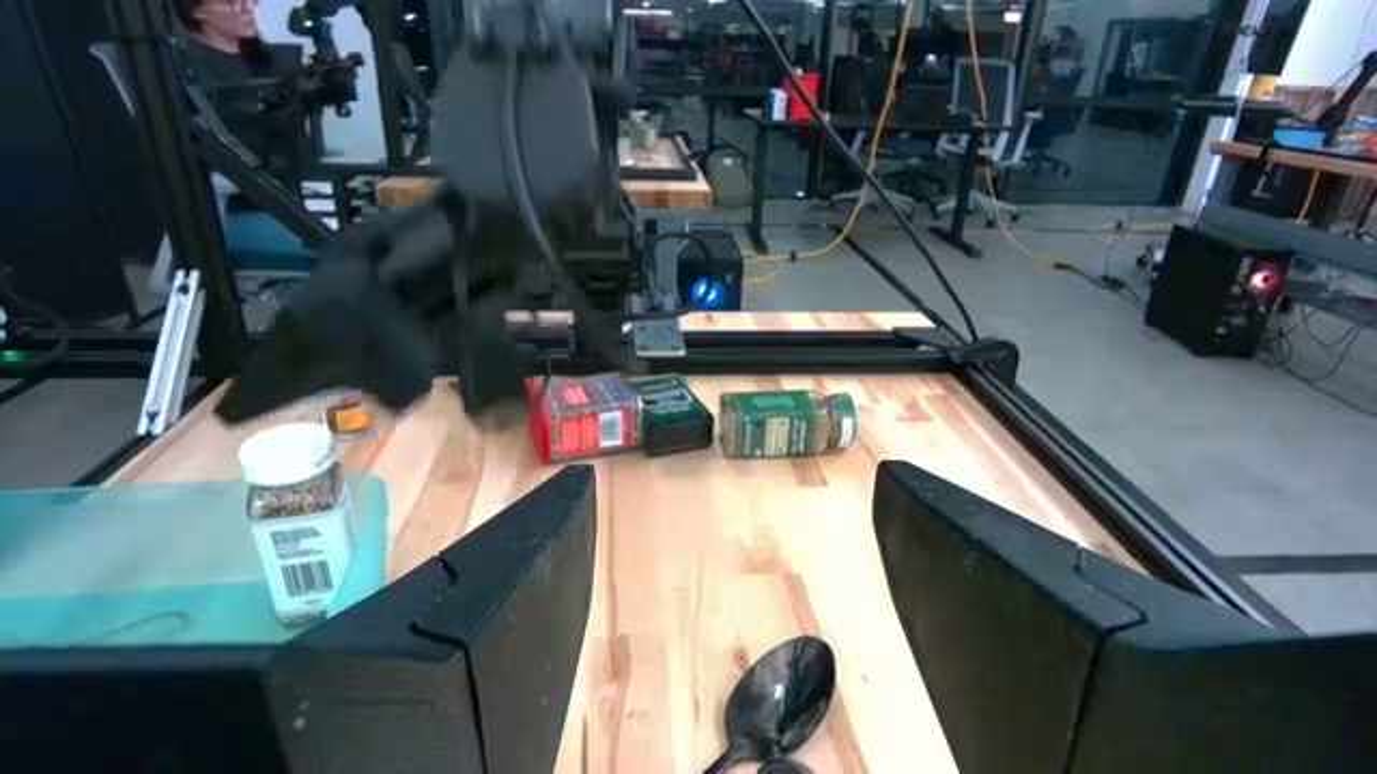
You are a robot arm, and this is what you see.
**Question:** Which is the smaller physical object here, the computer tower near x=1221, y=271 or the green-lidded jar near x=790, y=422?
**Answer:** The green-lidded jar.

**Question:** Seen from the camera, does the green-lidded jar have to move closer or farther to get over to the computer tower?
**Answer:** Farther.

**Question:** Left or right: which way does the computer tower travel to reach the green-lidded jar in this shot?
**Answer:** Left.

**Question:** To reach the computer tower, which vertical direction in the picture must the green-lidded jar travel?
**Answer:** Up.

